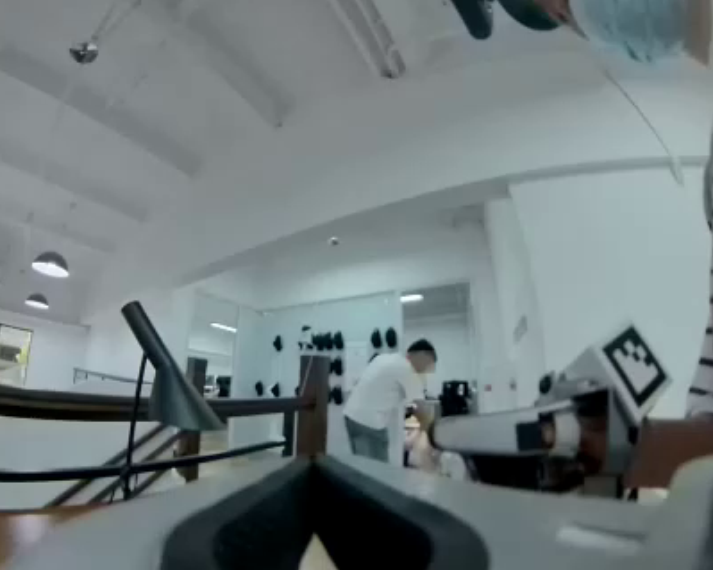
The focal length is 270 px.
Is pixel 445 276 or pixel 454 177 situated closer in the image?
pixel 454 177

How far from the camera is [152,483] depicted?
1544 mm

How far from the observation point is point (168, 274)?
2848 mm

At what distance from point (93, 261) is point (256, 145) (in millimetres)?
4580

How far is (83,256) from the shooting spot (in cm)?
378.4

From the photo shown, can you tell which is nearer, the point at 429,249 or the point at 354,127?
the point at 354,127

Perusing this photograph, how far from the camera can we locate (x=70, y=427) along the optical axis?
1147 mm

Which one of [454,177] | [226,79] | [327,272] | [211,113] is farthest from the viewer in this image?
[327,272]

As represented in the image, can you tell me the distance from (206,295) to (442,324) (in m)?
4.19

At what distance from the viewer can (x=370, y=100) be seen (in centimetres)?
226.1

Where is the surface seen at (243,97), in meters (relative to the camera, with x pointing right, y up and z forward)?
(-1.030, 1.924, 2.318)

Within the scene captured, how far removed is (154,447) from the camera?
5.494ft

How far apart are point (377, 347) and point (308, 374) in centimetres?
229.6

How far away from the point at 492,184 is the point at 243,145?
2.71m

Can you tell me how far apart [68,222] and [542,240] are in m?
6.31

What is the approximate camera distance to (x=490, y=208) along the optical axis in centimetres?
299.4

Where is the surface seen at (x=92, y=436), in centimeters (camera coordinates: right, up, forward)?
(-202.5, -115.1, 126.3)

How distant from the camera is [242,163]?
2822mm

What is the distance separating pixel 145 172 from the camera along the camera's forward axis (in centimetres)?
300.2

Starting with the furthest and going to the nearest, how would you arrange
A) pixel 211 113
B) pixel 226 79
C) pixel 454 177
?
pixel 211 113 > pixel 226 79 > pixel 454 177

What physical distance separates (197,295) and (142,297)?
0.96 meters

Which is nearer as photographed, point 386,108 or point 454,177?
point 454,177

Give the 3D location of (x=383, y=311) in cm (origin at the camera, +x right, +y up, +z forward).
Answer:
(39.7, -38.7, 398.1)
